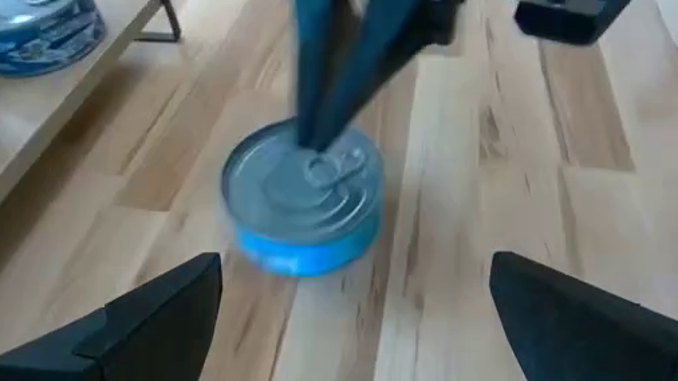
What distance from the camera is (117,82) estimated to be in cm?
33.6

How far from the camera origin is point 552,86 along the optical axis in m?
0.312

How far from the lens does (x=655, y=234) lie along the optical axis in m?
0.233

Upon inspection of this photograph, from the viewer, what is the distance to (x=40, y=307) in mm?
218

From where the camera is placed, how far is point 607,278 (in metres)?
0.218

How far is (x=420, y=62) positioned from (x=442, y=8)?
17.8 cm

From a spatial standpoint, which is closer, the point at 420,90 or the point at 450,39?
the point at 450,39

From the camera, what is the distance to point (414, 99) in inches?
12.16

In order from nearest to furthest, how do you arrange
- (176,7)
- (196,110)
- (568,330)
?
1. (568,330)
2. (196,110)
3. (176,7)

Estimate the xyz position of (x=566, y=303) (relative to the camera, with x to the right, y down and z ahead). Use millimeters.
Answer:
(42, 21, 81)

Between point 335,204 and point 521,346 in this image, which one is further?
point 335,204

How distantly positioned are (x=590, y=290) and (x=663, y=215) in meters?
0.202

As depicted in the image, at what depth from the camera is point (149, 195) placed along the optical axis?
0.863ft

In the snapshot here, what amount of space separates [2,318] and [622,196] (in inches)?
13.44

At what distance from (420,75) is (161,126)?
19.1 centimetres

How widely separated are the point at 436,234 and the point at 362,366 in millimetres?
82

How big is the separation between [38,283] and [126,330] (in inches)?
8.34

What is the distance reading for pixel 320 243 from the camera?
190 mm

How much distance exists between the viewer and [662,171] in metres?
0.259

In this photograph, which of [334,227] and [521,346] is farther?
[334,227]

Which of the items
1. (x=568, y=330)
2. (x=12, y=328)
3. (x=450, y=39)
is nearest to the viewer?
(x=568, y=330)

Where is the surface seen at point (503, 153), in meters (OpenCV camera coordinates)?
(0.101, -0.023, 0.273)

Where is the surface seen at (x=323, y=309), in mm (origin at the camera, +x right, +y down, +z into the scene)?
(-8, 58, 213)
